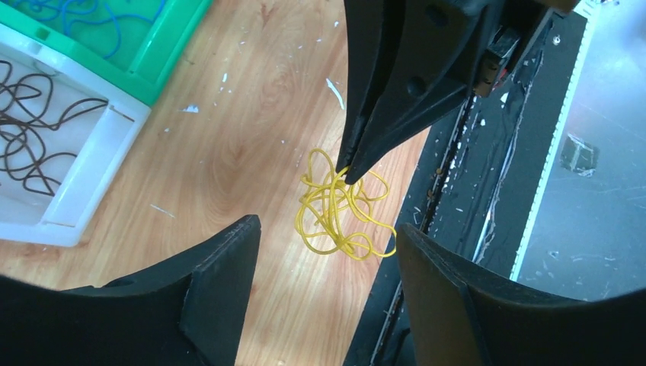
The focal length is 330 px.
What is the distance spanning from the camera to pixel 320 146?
1.066 ft

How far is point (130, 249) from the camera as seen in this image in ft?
0.914

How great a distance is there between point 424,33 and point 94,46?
29.0cm

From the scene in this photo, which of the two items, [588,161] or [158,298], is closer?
[158,298]

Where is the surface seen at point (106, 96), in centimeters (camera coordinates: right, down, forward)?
(-15.7, -6.3, 22.9)

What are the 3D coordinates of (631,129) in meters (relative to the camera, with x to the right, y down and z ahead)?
(0.402, -0.076, 0.432)

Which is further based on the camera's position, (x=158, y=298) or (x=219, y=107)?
(x=219, y=107)

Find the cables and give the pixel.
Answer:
(340,206)

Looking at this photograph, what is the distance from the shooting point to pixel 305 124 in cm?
32.2

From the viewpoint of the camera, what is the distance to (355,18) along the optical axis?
0.122 m

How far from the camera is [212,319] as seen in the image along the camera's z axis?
0.305 feet

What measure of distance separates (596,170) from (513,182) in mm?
132

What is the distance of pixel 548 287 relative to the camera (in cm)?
38.9

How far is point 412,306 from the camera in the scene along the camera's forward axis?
118 millimetres

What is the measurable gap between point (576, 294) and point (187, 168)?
0.468m

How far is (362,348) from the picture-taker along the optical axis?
1.109 ft

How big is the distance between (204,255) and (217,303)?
0.048 feet

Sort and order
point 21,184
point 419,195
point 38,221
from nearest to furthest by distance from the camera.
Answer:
1. point 38,221
2. point 21,184
3. point 419,195
